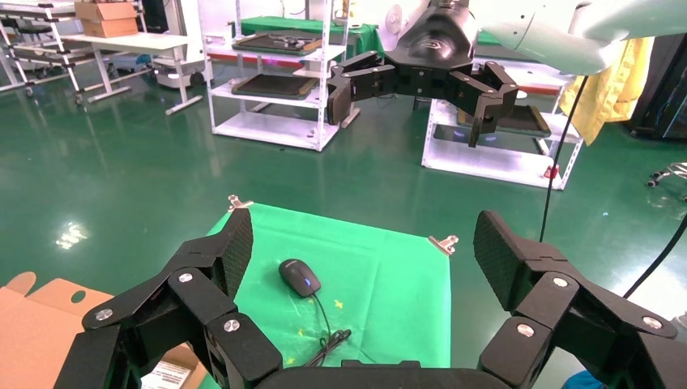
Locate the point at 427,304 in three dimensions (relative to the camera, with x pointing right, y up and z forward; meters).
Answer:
(0.176, -0.223, 0.745)

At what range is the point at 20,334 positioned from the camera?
0.616m

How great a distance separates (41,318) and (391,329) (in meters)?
0.655

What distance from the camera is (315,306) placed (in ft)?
2.365

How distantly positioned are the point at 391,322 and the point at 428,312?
3.37 inches

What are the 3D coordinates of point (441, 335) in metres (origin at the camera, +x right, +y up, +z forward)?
(0.189, -0.266, 0.681)

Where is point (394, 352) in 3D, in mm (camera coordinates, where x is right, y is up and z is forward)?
(91, -283, 645)

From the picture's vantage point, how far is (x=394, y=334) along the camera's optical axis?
0.680m

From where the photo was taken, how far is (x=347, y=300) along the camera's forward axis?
0.743 metres

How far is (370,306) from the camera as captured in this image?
2.398 ft

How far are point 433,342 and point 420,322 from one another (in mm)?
49

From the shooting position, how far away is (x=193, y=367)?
56.9 cm

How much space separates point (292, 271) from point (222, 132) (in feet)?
6.957

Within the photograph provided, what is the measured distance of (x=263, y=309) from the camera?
2.327ft

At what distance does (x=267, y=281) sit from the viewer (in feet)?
2.537

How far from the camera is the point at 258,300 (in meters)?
0.727
